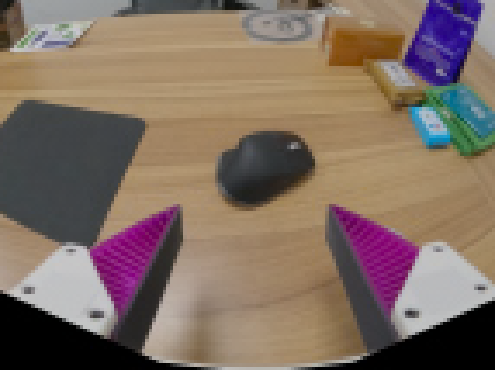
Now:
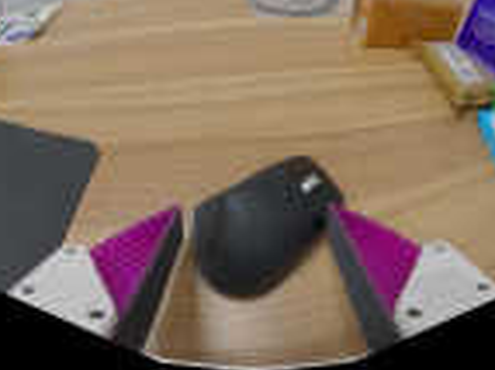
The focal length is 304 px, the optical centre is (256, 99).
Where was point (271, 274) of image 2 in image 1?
[266, 182]
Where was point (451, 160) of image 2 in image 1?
[386, 135]
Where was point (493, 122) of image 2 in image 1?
[421, 113]
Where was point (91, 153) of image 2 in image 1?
[140, 126]
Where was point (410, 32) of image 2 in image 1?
[362, 54]
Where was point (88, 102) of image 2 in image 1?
[133, 93]
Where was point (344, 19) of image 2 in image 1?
[314, 45]
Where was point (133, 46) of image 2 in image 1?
[161, 58]
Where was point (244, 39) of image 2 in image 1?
[242, 57]
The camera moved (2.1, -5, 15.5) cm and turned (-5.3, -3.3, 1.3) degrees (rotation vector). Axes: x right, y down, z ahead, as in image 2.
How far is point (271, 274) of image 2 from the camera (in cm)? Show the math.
In image 1: (266, 182)
Lens distortion: too large to triangulate
Estimated depth ≈ 16.5 cm
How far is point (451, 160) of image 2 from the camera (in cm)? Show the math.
In image 1: (386, 135)
Lens distortion: too large to triangulate
Estimated depth ≈ 25.1 cm
